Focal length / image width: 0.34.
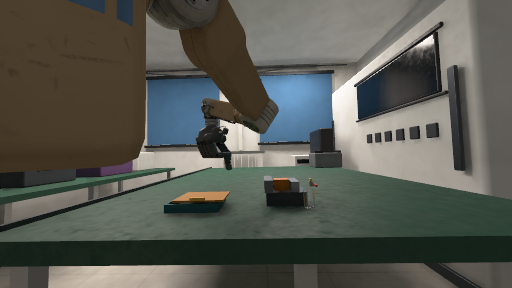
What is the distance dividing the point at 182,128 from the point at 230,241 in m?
4.092

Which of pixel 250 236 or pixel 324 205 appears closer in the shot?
pixel 250 236

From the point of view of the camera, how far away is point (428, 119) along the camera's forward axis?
1.594 m

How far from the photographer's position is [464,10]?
129.6 centimetres

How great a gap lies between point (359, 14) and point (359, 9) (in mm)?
112

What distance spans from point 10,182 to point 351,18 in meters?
4.413

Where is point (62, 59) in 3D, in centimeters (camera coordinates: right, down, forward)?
(-10.3, -4.5, 10.0)

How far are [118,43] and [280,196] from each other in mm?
792

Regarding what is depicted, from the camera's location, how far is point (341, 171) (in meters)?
2.193

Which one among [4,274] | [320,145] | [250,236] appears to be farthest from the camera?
[320,145]

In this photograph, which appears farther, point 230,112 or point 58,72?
point 230,112

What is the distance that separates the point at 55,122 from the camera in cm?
9.7

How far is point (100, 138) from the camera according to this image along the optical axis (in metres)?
0.109

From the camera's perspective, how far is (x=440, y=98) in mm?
1484

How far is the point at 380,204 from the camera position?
2.700 ft

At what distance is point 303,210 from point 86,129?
77.2 cm

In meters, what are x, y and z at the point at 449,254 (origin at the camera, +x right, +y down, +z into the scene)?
(0.523, 0.299, 0.507)

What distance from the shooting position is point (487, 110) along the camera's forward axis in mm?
1208

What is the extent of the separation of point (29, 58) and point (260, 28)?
11.380 ft

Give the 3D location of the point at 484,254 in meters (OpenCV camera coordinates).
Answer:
(0.614, 0.297, 0.505)

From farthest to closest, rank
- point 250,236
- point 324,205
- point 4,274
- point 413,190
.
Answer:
1. point 4,274
2. point 413,190
3. point 324,205
4. point 250,236

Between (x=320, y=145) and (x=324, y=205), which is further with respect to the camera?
(x=320, y=145)

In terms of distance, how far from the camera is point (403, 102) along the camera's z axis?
1.841 meters
